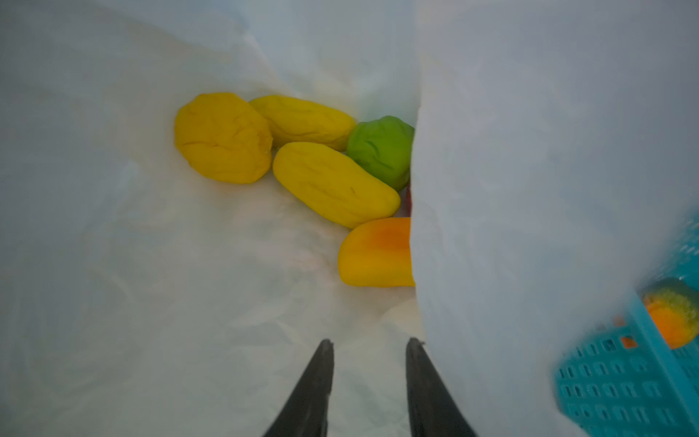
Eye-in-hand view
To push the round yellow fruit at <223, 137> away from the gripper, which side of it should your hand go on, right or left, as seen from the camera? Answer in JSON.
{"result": "right"}
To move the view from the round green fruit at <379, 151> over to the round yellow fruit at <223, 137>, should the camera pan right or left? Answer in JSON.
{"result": "left"}
